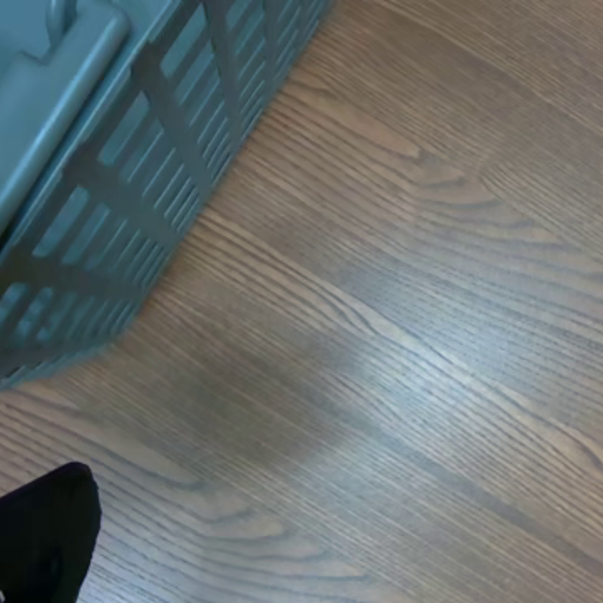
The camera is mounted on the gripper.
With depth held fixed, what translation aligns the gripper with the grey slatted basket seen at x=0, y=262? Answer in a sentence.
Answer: For a straight-on approach to the grey slatted basket seen at x=0, y=262, shift the end effector 0.100 m left and 0.018 m up.
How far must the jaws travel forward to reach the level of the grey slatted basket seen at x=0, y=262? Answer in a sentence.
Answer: In the gripper's forward direction, the gap from the tips to the grey slatted basket seen at x=0, y=262 measures 0.064 m.
